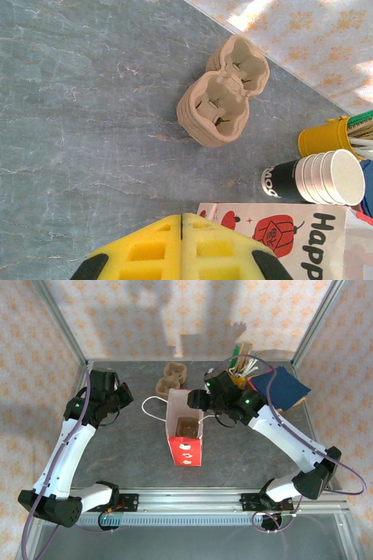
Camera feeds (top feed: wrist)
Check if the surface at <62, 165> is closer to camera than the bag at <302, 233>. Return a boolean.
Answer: False
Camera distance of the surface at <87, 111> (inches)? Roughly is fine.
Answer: 14
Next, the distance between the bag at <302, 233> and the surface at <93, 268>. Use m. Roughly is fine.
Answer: 0.21
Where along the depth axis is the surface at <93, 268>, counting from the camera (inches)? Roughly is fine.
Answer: 2
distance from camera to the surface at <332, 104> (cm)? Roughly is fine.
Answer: 67
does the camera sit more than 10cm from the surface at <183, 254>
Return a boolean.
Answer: False
